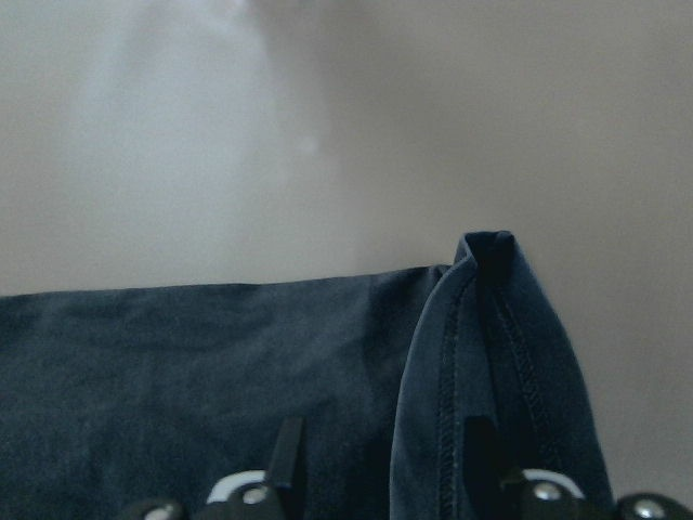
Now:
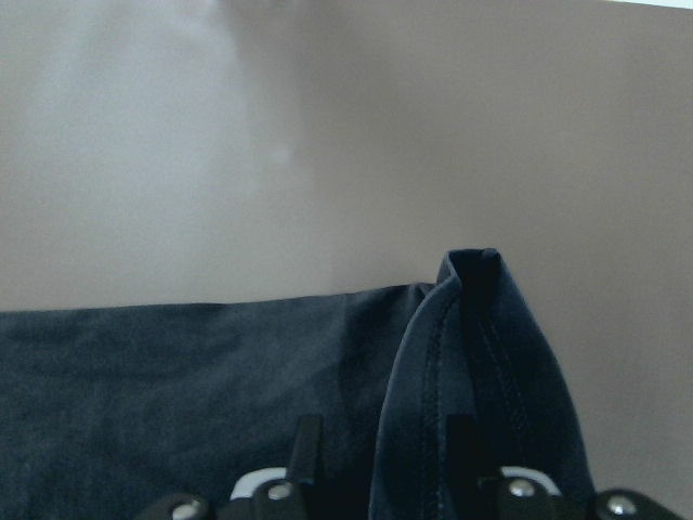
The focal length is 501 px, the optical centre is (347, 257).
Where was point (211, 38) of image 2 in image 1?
[242, 36]
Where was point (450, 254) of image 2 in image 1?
[467, 236]
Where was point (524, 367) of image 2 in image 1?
[538, 340]
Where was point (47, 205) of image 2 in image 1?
[95, 195]
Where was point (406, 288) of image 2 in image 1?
[427, 270]
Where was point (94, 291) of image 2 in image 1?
[140, 273]
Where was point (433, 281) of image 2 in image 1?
[451, 262]
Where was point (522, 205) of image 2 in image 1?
[540, 190]
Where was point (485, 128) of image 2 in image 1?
[505, 116]
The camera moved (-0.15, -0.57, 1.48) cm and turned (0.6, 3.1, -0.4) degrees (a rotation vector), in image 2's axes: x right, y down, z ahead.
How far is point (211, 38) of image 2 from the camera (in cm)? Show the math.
Same point in image 1: (242, 36)
Lens distortion: small
Without the rotation = (242, 36) rotated by (-0.6, -3.1, 0.4) degrees = (215, 39)
Parallax in x = 215 - 211 = 4 px, too small to triangulate
Depth by eye ≈ 31.2 cm
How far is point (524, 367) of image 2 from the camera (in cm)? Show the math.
Same point in image 1: (538, 340)
Lens distortion: small
Without the rotation = (538, 340) rotated by (-0.6, -3.1, 0.4) degrees = (507, 345)
Parallax in y = 345 - 367 = -22 px
Pixels from centre = 345 - 257 = 88 px
Depth = (focal length · move down - pixels from centre · move ahead) / parallax = (501 · (-0.57) - 88 · 1.48) / (-22) = (-285.57 - 130.24) / (-22) = -415.81 / (-22) = 18.9 cm
